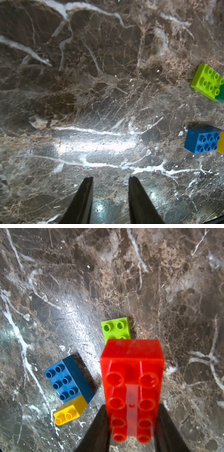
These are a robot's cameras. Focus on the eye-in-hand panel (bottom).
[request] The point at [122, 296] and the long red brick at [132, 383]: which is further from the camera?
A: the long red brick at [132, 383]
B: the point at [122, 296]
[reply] B
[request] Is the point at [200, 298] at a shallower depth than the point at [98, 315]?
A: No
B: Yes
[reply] B
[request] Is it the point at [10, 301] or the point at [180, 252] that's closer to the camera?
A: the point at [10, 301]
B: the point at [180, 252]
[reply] B
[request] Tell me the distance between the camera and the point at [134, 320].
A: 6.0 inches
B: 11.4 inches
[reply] A
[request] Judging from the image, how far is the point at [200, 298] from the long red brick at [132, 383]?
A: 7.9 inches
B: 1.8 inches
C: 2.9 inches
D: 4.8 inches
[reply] D
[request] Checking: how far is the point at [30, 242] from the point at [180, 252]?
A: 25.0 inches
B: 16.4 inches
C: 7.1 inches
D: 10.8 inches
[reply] C
